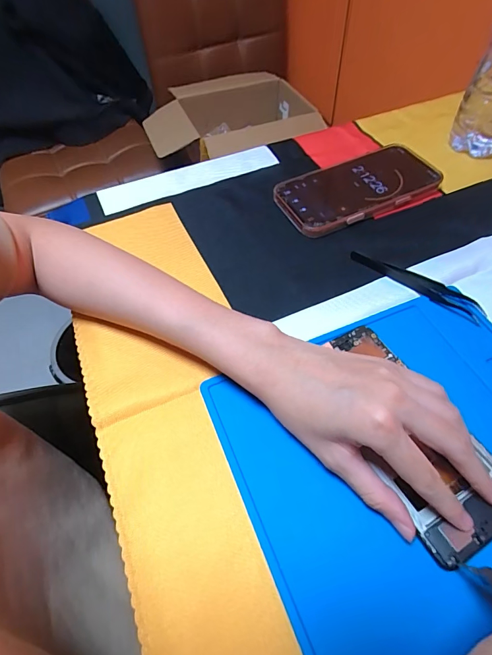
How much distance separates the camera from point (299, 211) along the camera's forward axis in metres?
0.376

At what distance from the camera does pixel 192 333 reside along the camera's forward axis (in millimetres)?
256

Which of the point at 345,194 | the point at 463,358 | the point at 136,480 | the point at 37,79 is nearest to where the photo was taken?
the point at 136,480

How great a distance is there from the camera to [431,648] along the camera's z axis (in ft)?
0.613

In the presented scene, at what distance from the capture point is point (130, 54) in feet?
3.882

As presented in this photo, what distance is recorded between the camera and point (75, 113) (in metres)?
1.114

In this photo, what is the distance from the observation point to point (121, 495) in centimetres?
24.2

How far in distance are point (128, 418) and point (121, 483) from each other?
43 mm

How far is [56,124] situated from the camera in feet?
3.416

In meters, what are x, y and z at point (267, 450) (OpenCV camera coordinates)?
(0.014, 0.081, 0.250)

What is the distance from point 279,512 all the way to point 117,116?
3.870 feet

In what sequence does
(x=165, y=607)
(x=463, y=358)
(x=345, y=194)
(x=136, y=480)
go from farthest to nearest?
(x=345, y=194) → (x=463, y=358) → (x=136, y=480) → (x=165, y=607)

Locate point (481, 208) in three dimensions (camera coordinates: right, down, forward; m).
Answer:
(0.237, -0.120, 0.383)

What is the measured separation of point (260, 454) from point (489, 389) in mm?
171

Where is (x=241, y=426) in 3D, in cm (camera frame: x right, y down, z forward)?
(-0.3, 6.8, 26.1)

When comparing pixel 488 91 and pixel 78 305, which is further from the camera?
pixel 488 91

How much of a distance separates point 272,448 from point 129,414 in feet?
0.341

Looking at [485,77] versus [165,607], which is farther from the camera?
[485,77]

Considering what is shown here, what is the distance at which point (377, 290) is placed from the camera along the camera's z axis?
12.75 inches

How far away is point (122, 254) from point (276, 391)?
168 mm

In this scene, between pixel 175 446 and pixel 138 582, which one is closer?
pixel 138 582

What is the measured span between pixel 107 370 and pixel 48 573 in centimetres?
15.1

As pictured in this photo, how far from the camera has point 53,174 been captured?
3.448 ft
